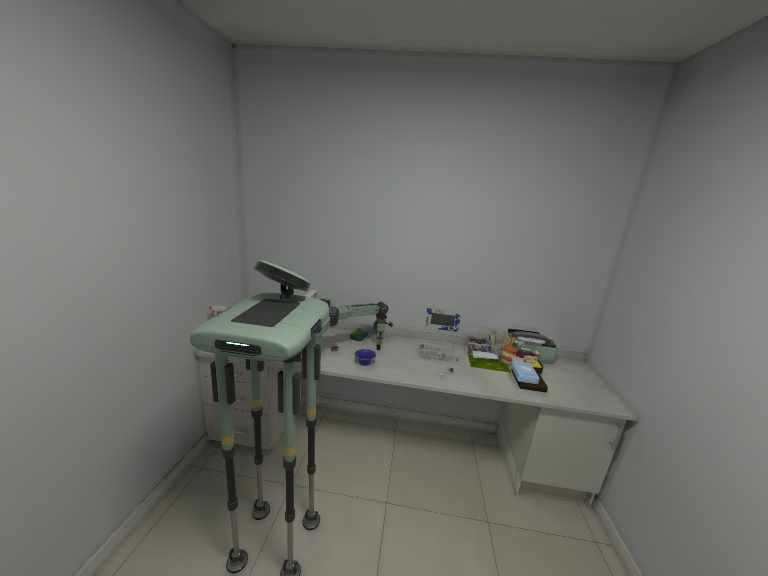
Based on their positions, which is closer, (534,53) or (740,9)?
(740,9)

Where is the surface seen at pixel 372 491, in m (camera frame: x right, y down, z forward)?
(-0.072, 1.275, 1.924)

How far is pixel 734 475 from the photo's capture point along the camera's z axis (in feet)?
3.829

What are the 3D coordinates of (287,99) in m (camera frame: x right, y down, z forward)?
(-0.622, -1.215, 1.980)

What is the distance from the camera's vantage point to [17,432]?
1.076m

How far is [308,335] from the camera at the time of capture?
113.9cm

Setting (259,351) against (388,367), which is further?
(388,367)

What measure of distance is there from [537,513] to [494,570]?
1.610ft

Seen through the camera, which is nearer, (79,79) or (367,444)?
(79,79)

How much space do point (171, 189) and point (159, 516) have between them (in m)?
1.770

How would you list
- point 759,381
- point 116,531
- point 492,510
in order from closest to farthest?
point 759,381 → point 116,531 → point 492,510

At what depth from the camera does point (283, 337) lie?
3.436 feet

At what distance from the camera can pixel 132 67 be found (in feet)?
4.350

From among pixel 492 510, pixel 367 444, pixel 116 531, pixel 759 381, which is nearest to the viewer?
pixel 759 381

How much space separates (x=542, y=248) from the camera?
204.1 centimetres

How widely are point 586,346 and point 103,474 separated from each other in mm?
2879

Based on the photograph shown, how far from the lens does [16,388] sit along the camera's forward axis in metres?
1.058

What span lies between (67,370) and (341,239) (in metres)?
1.522

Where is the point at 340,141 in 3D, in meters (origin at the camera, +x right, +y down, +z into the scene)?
(-0.285, -0.960, 2.012)

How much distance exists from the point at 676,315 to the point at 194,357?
8.779 ft

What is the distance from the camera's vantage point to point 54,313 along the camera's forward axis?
114.5 centimetres

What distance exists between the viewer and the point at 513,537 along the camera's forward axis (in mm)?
1731

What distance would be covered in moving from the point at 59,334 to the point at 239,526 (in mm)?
1302
